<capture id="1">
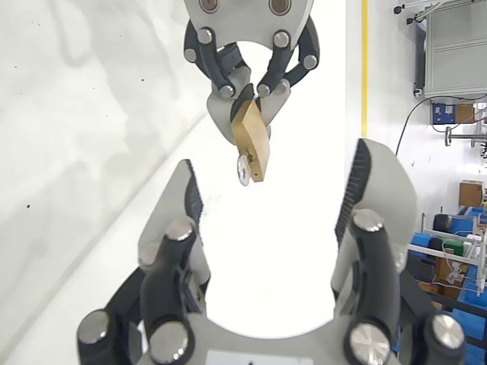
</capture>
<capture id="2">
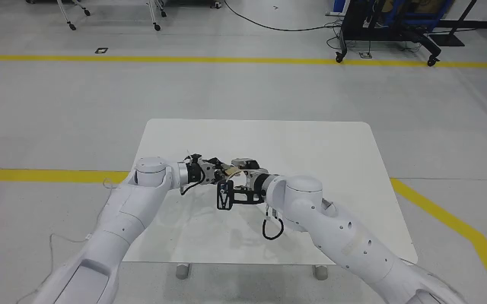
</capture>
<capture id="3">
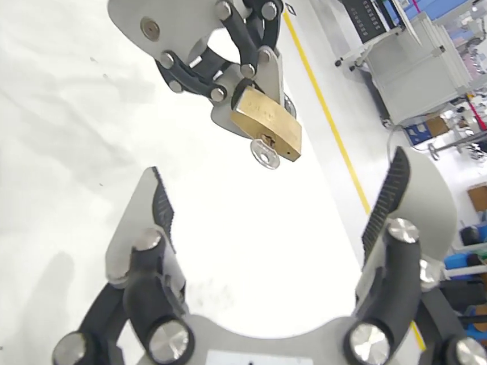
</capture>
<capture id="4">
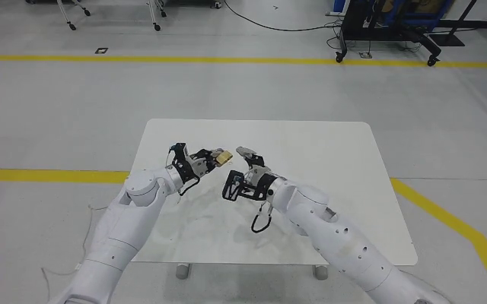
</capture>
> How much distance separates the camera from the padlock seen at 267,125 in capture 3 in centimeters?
16.0 centimeters
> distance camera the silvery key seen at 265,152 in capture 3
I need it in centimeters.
17.3 centimeters
